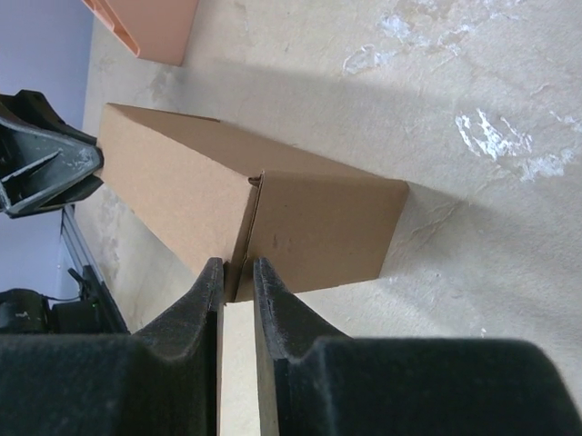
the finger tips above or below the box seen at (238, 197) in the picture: below
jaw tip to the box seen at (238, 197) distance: 0.027 m
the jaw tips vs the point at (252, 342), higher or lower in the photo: higher
